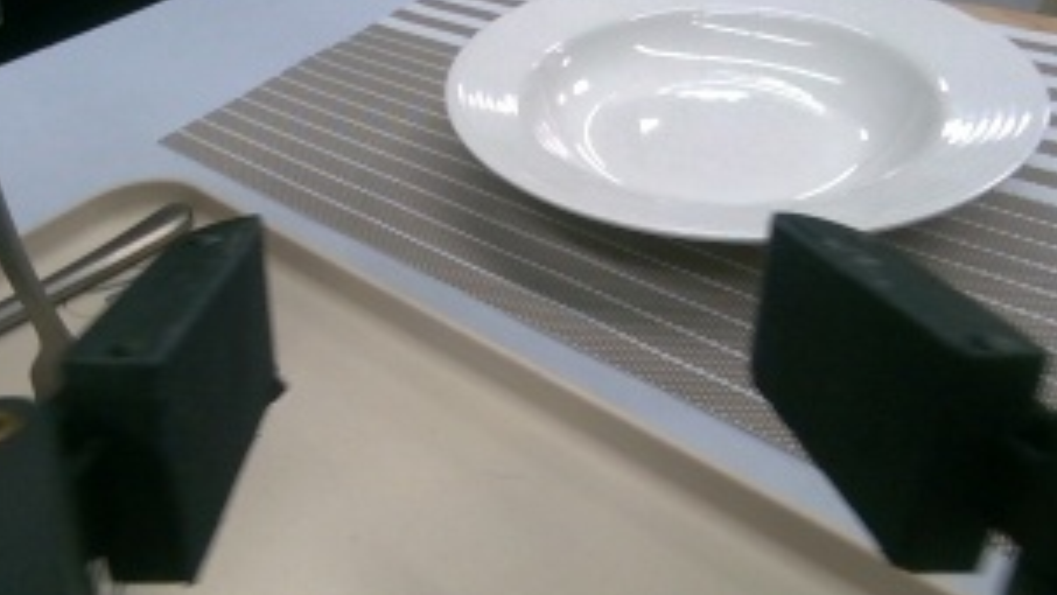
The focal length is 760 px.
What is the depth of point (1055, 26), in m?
0.41
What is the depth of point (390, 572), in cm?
18.4
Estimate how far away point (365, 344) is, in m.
0.24
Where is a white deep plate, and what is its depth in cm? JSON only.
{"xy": [691, 99], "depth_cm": 32.9}
